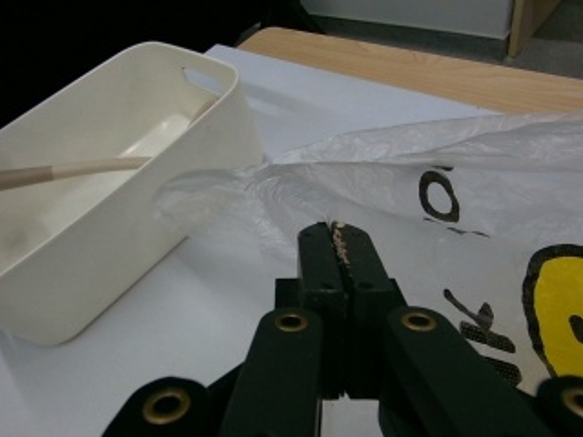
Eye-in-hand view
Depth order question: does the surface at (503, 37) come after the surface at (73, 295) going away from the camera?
Yes
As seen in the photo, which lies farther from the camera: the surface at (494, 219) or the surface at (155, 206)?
The surface at (155, 206)
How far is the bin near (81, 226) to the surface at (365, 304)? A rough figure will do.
25cm
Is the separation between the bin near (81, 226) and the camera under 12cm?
No
